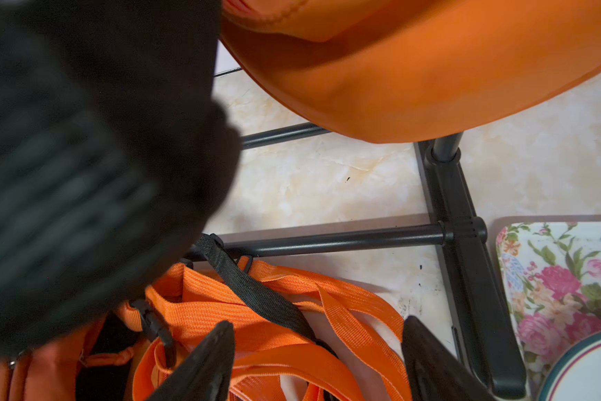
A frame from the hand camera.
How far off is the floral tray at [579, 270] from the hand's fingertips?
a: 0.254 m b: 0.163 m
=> a
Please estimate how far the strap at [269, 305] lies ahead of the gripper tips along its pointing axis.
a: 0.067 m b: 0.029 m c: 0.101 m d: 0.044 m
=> c
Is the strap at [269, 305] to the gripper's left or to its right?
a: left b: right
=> a
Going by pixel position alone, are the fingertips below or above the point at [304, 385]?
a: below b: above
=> b
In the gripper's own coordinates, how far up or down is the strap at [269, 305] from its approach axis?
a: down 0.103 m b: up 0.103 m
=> a
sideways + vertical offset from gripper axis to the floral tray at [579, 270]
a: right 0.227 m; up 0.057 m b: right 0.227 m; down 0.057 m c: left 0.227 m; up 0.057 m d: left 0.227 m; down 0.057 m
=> b
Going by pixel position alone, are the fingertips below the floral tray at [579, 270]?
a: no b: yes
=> b
